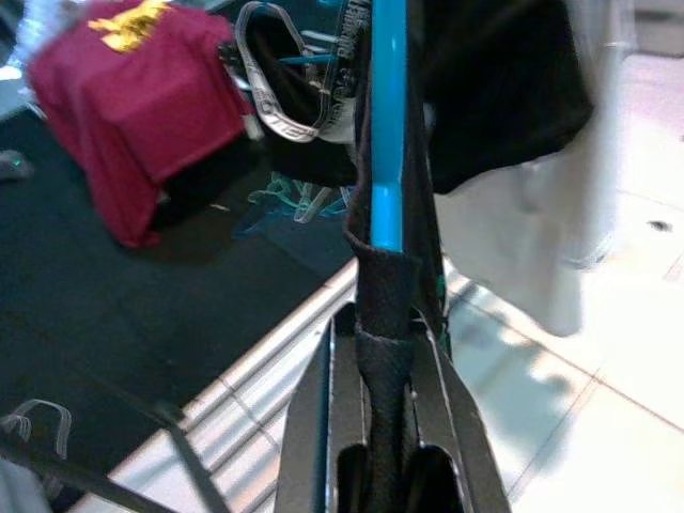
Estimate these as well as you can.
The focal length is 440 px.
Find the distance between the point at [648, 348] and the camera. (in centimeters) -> 89.1 centimeters
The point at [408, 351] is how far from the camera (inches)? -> 3.1 inches
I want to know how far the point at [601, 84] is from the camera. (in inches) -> 14.2 inches
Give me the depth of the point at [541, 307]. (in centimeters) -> 64.6 centimeters
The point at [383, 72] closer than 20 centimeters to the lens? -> yes
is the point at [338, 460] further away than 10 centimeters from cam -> no
